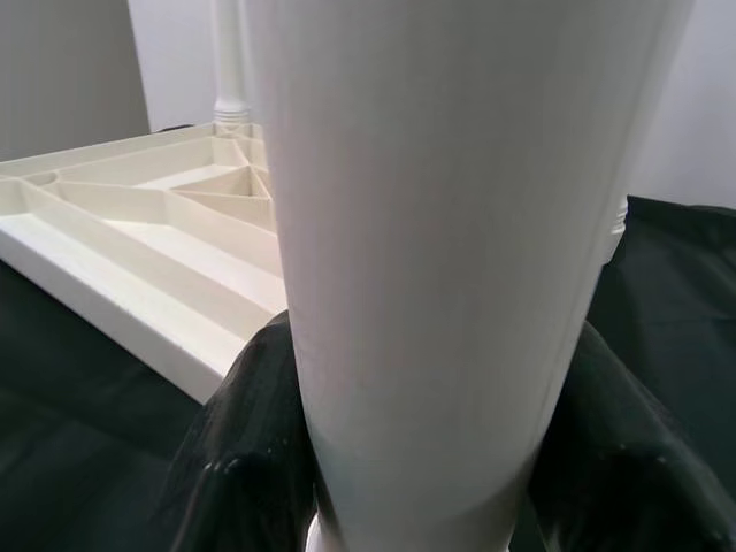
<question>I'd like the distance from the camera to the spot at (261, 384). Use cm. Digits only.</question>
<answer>6.1</answer>
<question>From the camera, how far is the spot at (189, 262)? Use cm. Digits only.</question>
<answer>34.0</answer>
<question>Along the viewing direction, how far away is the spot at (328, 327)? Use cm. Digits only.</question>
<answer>5.4</answer>
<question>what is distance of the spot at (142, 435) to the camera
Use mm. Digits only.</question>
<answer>211</answer>
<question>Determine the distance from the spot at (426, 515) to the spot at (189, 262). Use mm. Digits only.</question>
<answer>315</answer>
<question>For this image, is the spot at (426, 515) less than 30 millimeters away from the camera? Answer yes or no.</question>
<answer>No.</answer>
